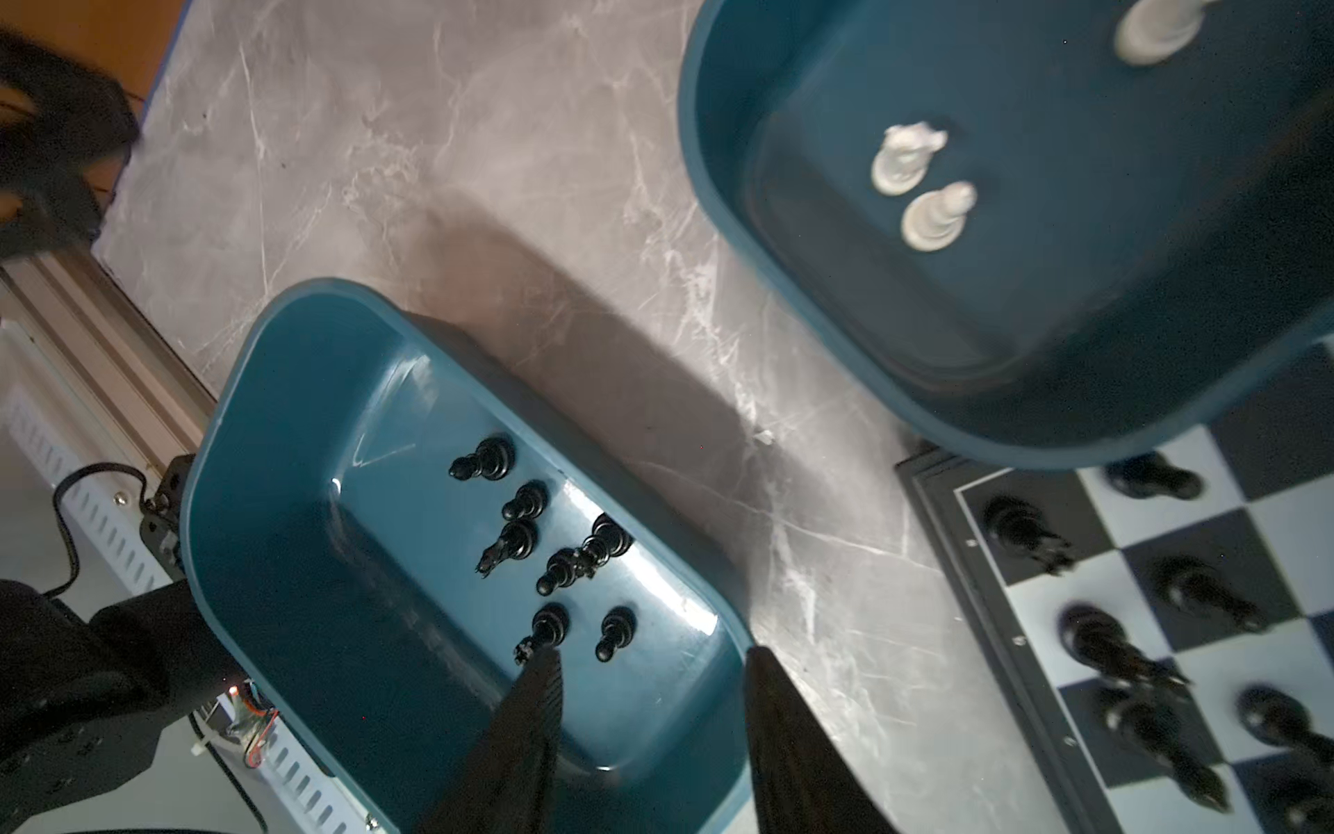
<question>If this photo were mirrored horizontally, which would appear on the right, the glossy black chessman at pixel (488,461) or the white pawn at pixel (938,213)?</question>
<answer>the glossy black chessman</answer>
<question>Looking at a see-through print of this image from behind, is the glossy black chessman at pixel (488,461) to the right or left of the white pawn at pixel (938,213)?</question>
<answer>right</answer>
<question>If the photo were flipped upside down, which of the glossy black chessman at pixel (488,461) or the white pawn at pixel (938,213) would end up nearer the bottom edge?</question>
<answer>the white pawn</answer>
